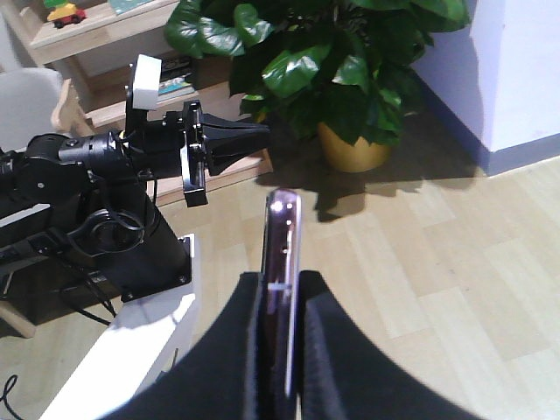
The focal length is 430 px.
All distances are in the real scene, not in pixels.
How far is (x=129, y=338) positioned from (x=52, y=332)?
48.89 inches

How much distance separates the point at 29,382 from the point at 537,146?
1.87m

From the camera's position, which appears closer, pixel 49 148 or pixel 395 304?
pixel 49 148

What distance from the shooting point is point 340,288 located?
4.554 ft

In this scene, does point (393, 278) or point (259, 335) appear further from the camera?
point (393, 278)

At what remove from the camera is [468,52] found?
1420 mm

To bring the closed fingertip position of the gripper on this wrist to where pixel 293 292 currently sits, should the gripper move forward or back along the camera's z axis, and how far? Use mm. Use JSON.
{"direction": "back", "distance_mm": 22}

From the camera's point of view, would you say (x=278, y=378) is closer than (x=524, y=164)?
Yes

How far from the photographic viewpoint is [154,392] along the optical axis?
64mm

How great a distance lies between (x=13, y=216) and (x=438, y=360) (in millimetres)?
1098

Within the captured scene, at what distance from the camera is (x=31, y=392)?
1365mm

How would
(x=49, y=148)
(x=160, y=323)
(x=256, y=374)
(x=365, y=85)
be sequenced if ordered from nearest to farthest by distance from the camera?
(x=256, y=374) < (x=49, y=148) < (x=160, y=323) < (x=365, y=85)

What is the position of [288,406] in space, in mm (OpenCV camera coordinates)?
(1, 44, 90)

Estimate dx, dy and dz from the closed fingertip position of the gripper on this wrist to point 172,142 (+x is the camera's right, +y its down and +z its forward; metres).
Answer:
(-0.108, -0.083, 0.307)

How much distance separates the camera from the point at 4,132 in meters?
1.44

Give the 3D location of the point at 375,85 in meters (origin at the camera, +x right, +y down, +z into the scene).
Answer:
(0.271, -0.318, 1.248)

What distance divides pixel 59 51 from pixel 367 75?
3.220 feet

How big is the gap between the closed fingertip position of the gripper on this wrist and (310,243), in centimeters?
143.7

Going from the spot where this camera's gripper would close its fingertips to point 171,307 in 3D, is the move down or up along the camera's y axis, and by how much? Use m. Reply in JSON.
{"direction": "down", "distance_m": 0.095}

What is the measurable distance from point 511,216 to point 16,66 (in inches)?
67.21

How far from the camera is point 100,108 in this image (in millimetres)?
1646

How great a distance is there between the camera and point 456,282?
131.7 cm

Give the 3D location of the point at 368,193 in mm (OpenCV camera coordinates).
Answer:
(332, -7, 1648)

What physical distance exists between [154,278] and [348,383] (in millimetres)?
465

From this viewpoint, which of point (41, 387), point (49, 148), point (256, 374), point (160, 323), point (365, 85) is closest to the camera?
point (256, 374)

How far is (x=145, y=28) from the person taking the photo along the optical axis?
55.49 inches

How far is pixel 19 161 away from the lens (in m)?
0.40
